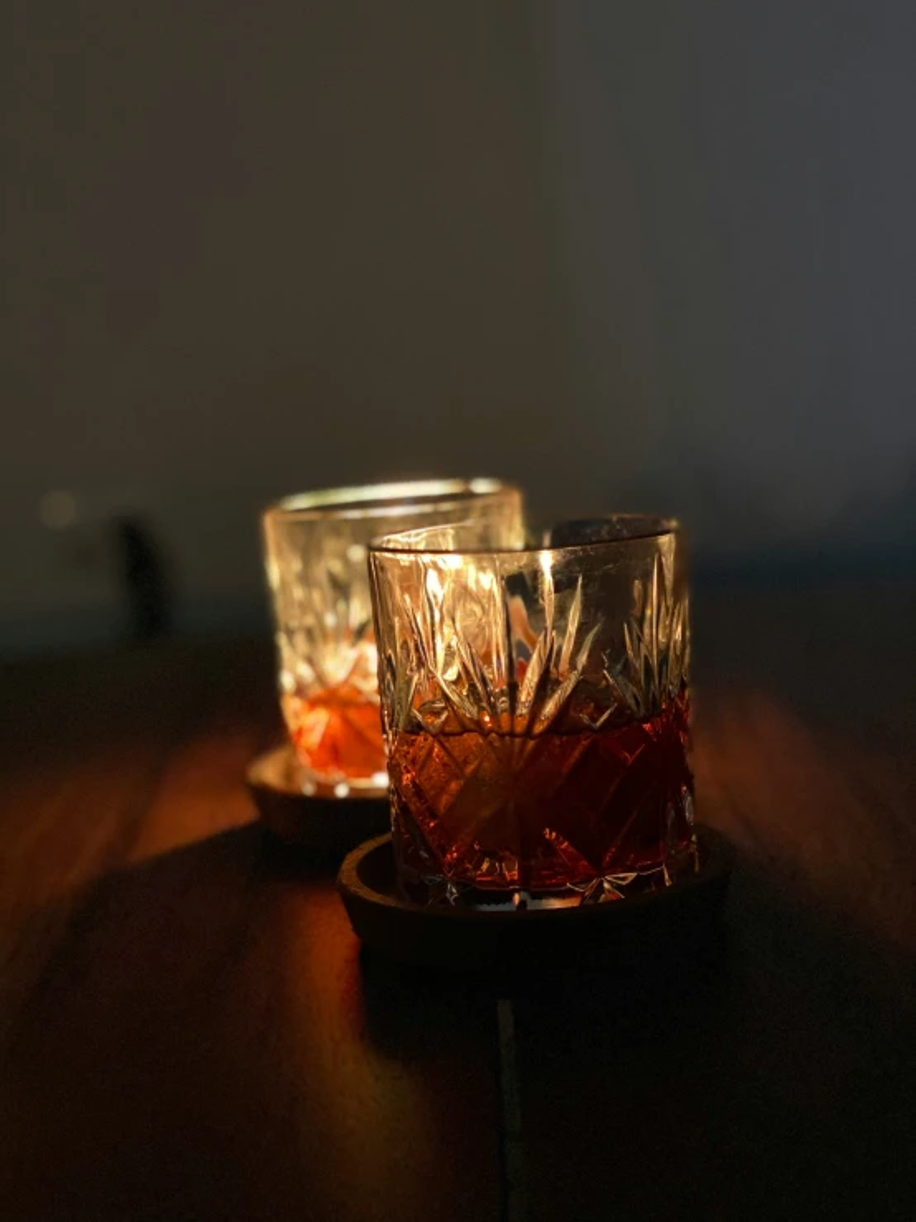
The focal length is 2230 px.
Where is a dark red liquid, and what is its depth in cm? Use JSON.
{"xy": [544, 802], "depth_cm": 57.2}
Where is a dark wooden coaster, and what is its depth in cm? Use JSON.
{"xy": [536, 930], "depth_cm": 55.0}
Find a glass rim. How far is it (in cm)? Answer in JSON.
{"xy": [531, 549], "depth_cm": 56.8}
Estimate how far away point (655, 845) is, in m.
0.579
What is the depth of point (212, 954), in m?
0.597
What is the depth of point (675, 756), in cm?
59.0
